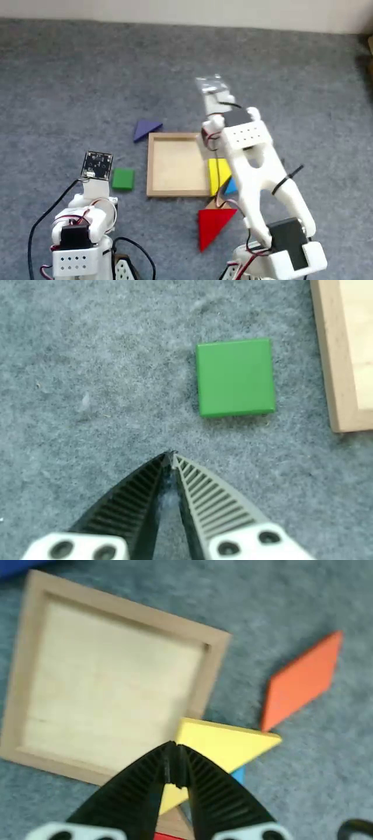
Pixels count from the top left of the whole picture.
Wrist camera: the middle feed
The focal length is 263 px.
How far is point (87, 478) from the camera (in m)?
0.137
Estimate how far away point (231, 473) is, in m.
0.129
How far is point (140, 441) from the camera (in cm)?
13.5
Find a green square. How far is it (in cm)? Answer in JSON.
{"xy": [236, 378], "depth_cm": 12.2}
